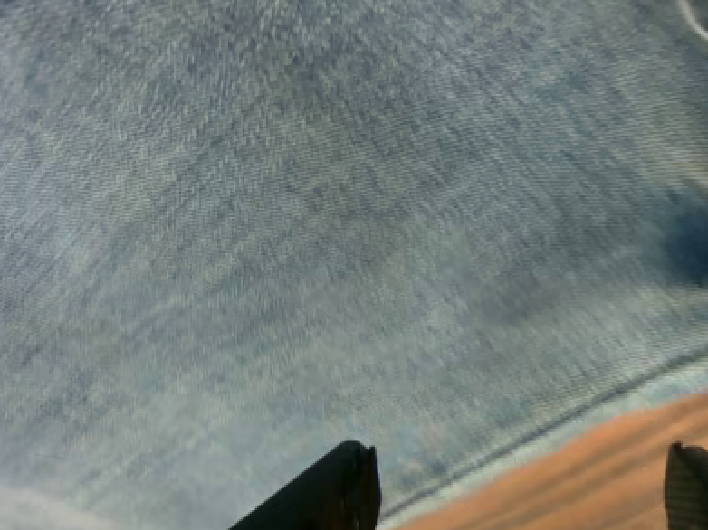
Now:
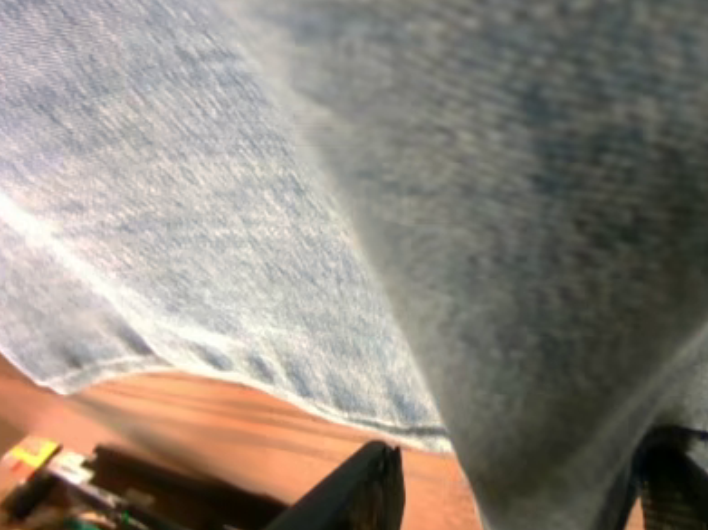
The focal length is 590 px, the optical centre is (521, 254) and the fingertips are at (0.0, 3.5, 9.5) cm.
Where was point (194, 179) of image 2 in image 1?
[161, 412]
